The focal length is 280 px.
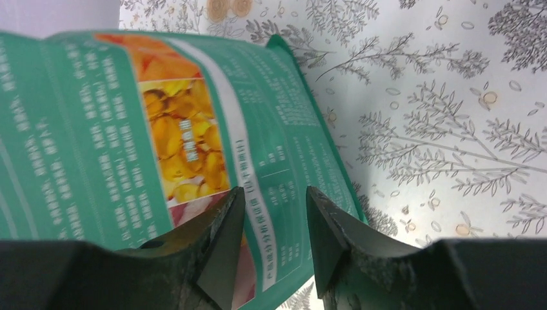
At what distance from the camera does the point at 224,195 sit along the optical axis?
0.426ft

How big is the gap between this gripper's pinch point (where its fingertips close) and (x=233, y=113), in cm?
4.8

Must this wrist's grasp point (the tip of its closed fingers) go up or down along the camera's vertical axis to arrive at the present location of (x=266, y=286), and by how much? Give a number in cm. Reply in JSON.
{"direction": "down", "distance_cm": 5.4}

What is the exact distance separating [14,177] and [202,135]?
0.240 ft

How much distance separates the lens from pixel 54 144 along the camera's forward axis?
0.351 ft

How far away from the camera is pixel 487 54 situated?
18.6 centimetres

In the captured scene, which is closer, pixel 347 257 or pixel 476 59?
pixel 347 257

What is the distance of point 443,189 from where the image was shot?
0.696 feet

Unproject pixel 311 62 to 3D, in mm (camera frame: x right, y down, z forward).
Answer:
(34, -91, 266)

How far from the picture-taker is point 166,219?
0.410 feet

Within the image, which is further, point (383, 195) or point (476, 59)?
point (383, 195)

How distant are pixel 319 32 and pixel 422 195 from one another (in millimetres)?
168

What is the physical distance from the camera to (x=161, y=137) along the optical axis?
129mm

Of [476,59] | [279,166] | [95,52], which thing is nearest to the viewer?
[95,52]

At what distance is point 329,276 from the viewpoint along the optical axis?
0.083 m

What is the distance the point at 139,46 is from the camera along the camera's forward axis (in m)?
0.139

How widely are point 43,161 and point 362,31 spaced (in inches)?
9.16

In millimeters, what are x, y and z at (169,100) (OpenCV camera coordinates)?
(-52, -28, 135)

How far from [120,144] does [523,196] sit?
0.243 meters

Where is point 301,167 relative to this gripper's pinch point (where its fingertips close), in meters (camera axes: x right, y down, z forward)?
(0.017, -0.012, 0.027)

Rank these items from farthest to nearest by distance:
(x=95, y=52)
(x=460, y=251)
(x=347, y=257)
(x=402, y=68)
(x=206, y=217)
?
1. (x=402, y=68)
2. (x=95, y=52)
3. (x=206, y=217)
4. (x=347, y=257)
5. (x=460, y=251)

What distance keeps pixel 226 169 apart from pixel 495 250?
0.124 m

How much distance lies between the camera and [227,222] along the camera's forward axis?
0.102m

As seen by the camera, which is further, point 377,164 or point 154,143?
point 377,164

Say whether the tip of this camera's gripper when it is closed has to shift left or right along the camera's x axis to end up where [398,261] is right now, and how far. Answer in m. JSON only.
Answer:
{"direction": "right", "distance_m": 0.020}

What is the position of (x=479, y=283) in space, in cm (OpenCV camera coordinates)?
(2.2, 1.4, 3.0)

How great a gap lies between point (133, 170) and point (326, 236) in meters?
0.086
